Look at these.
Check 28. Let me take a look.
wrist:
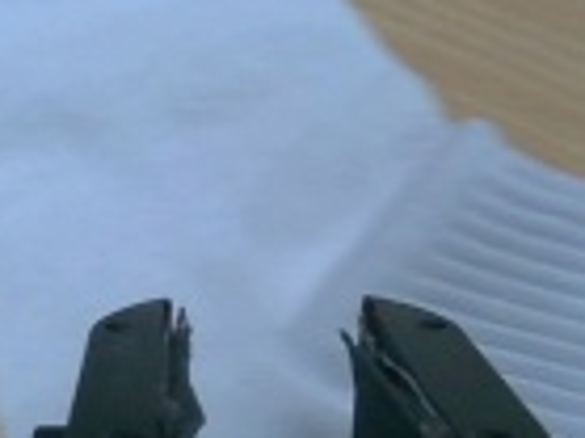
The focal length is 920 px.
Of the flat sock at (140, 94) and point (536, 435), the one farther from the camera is the flat sock at (140, 94).
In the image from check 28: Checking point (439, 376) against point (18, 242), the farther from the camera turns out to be point (18, 242).
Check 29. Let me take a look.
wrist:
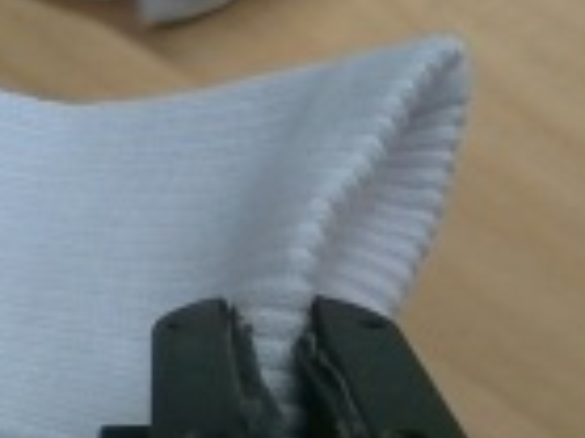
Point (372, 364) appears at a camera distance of 8.5 cm.
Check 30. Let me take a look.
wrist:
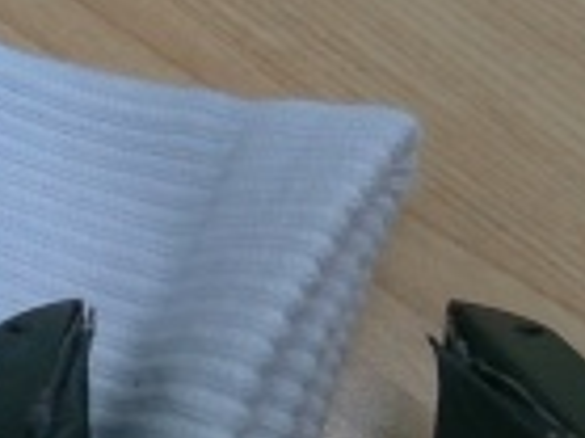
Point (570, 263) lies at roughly 13.2 cm from the camera.
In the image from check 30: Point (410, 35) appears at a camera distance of 15.2 cm.
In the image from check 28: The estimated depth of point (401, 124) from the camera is 15.6 cm.
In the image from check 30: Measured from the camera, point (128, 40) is 14.8 cm away.
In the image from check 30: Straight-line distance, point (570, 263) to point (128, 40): 7.5 cm.
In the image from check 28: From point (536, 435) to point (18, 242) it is 9.8 cm.
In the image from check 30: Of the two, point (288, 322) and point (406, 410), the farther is point (406, 410).
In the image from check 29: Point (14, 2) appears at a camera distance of 29.1 cm.
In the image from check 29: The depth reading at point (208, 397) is 7.9 cm.
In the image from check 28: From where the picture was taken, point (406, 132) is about 15.5 cm away.
